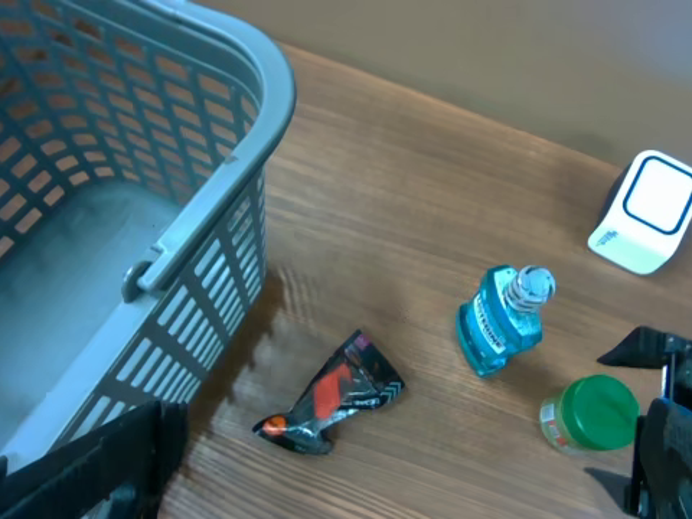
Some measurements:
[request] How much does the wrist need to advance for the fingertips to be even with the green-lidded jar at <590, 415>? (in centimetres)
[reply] About 24 centimetres along the axis.
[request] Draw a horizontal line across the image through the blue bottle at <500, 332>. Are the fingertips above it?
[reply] No.
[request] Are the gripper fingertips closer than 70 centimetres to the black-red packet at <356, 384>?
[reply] yes
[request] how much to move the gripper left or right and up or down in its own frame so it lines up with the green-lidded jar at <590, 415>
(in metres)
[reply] Aligning the claw with the green-lidded jar at <590, 415> in the gripper's frame takes 0.16 metres to the right and 0.24 metres down.
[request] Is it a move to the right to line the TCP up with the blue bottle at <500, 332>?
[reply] yes
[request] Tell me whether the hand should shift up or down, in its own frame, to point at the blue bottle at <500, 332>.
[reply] To aim directly at the blue bottle at <500, 332>, the end effector must shift, in its own frame, down.
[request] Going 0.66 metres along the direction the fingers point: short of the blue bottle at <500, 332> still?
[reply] no
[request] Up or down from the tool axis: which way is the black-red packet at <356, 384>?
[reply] In the end effector's frame, the vertical direction toward the black-red packet at <356, 384> is down.
